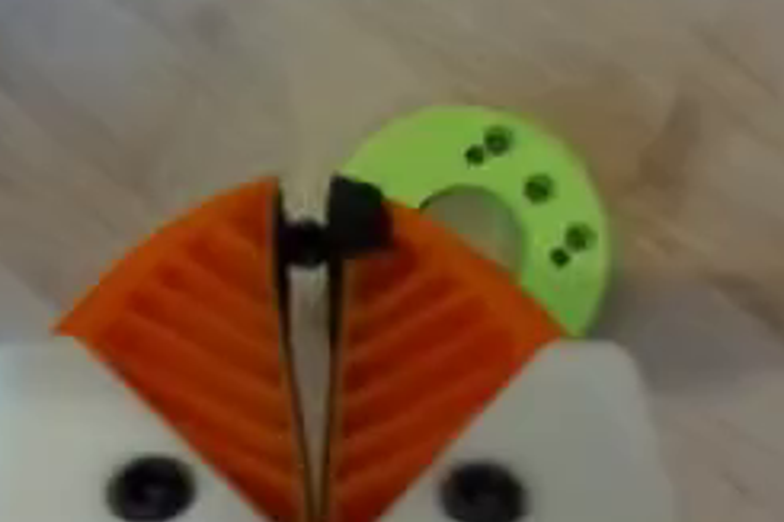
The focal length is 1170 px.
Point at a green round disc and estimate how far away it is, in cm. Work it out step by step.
Location: (452, 145)
Endpoints: (398, 119), (613, 270)
Apparent span = sqrt((613 - 398)^2 + (270 - 119)^2) = 263 px
Physical span ≈ 8.0 cm
Distance = focal length * physical span / apparent span = 1170 * 8.0 / 263 = 35.6 cm
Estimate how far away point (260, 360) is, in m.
0.166
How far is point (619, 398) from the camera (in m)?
0.155
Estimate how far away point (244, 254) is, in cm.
17.8
